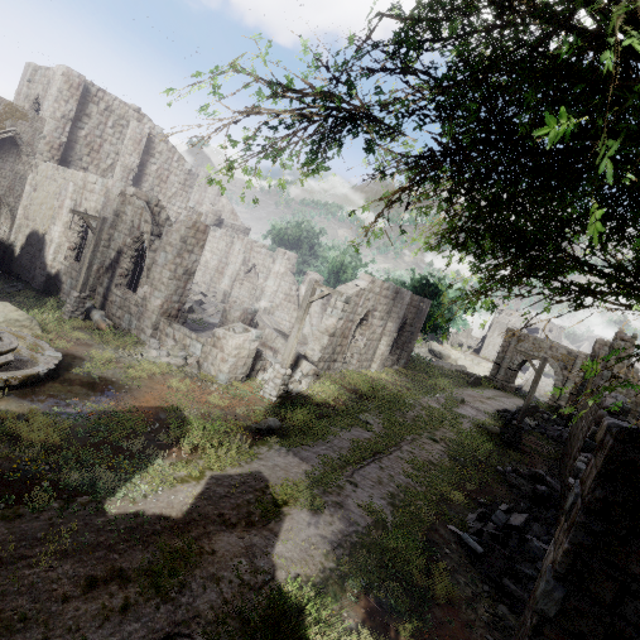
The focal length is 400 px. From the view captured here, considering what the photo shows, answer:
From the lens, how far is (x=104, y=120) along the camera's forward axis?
1054 inches

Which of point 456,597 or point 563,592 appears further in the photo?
point 456,597

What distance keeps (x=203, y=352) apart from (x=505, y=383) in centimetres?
3438

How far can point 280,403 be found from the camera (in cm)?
1533

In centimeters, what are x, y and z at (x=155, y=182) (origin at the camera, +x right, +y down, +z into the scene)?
(-1311, -1101, 3142)

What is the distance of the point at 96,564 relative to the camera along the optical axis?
600cm

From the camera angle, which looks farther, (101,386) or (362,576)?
(101,386)

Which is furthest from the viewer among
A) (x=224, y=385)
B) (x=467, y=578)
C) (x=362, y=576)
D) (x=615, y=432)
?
(x=224, y=385)

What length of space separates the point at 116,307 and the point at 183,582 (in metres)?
15.7

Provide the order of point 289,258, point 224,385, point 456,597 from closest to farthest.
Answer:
point 456,597 → point 224,385 → point 289,258

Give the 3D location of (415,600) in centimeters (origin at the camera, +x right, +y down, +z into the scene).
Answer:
(175, 511, 768)

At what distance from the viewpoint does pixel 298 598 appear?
6.46 meters

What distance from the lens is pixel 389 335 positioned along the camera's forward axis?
88.7ft

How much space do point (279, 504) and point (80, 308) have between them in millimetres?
13945

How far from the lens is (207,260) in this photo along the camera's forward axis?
120 ft

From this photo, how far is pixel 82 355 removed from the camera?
44.1ft

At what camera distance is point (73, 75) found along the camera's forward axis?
24129 mm

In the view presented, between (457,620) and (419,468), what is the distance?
5800 mm

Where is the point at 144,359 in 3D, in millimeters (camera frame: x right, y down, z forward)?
(-6568, 1440, 14997)

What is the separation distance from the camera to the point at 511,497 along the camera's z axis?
14.3 m

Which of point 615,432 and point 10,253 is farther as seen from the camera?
point 10,253

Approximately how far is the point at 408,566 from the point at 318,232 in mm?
47102

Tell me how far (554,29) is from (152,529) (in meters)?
8.29
